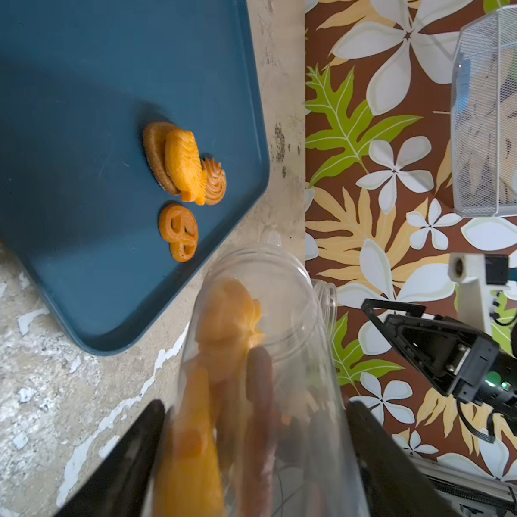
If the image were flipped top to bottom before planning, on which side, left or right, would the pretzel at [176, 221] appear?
left
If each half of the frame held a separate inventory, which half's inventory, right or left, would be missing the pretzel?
right
